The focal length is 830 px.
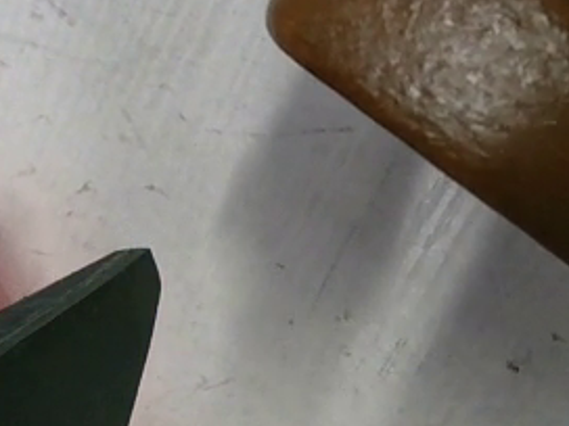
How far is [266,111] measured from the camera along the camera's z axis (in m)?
0.168

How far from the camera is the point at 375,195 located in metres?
0.163

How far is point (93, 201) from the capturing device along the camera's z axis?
0.192 m

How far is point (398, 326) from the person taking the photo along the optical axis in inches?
6.70

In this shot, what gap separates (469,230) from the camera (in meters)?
0.157

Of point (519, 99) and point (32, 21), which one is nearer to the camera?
point (519, 99)

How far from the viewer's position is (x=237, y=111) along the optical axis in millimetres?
170

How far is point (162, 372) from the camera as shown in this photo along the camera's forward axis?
198 mm

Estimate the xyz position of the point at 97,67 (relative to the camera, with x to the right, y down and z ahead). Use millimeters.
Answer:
(-39, -31, 181)

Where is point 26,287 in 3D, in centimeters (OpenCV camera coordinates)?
(-6.1, 1.7, 20.7)

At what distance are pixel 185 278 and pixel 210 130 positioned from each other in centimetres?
3.5

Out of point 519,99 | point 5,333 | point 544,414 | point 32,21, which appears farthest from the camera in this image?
point 32,21

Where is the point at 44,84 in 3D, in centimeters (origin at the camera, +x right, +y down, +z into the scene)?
(-5.2, -2.8, 18.7)

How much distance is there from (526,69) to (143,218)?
5.20 inches

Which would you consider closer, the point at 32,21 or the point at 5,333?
the point at 5,333

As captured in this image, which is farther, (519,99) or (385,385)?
(385,385)

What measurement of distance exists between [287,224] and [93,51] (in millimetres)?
55

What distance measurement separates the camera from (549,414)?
0.532 ft

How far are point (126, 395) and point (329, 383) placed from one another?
53 millimetres

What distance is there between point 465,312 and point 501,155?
99 millimetres

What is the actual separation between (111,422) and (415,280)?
0.210 ft

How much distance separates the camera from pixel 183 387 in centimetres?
19.7

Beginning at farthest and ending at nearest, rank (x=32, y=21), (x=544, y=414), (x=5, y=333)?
(x=32, y=21) > (x=544, y=414) > (x=5, y=333)
